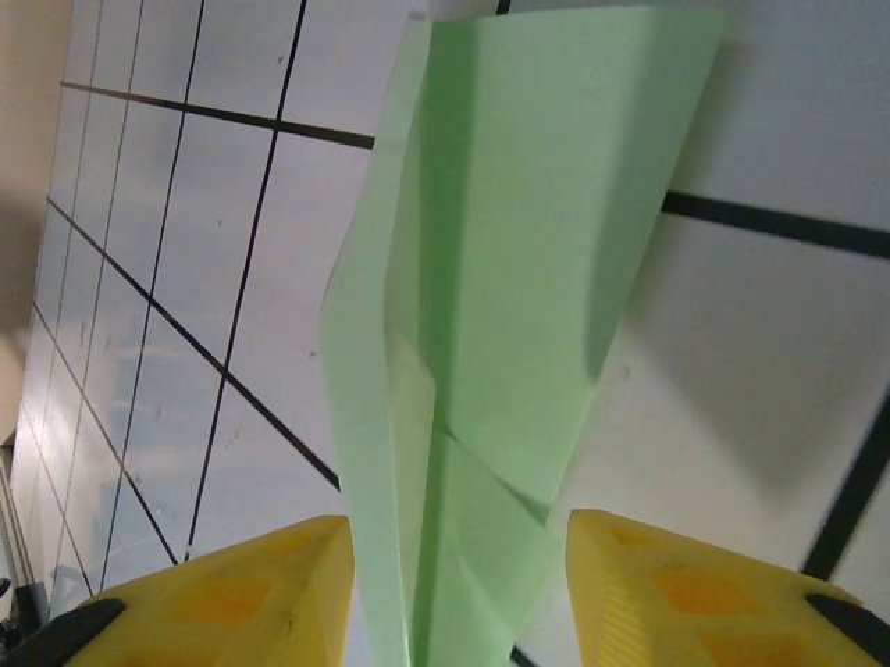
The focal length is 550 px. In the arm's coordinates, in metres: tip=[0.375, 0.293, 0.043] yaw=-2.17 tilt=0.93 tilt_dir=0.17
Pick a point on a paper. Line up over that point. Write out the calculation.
Paper: at (533, 128)
Where the gripper would land: (555, 517)
Gap right in the picture ≈ 0.002 m
Gap up in the picture ≈ 0.085 m
Picture right, in the arm's axes = (cos(yaw), sin(yaw)) = (cos(-2.17), sin(-2.17)) = (-0.564, -0.826)
Picture up, in the arm's axes = (-sin(yaw), cos(yaw)) = (0.826, -0.564)
Move = gap right * picture right + gap up * picture up = 0.002 * (-0.564, -0.826) + 0.085 * (0.826, -0.564) = (0.069, -0.050) m
Goal = tip + move = (0.375, 0.293) + (0.069, -0.050) = (0.444, 0.243) m
Length of the move = sqrt(0.069^2 + (-0.050)^2) = 0.085 m
Lined up before the move (within 0.02 m)? 0.085 >= 0.02, so no
